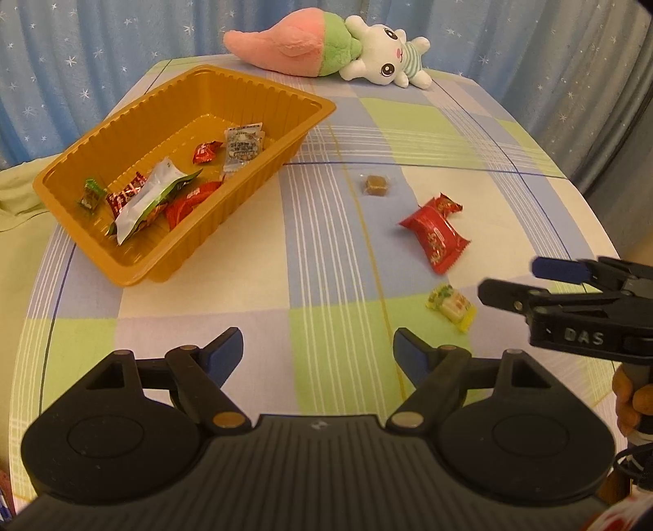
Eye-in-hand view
- depth of point [97, 322] (inches): 8
- point [451, 397] camera depth (inches): 3
- distance from point [194, 117] to point [97, 322] (inches): 11
- lens-to-point [194, 117] distance (inches): 14
- point [451, 397] to point [180, 451] straight line (inches): 3
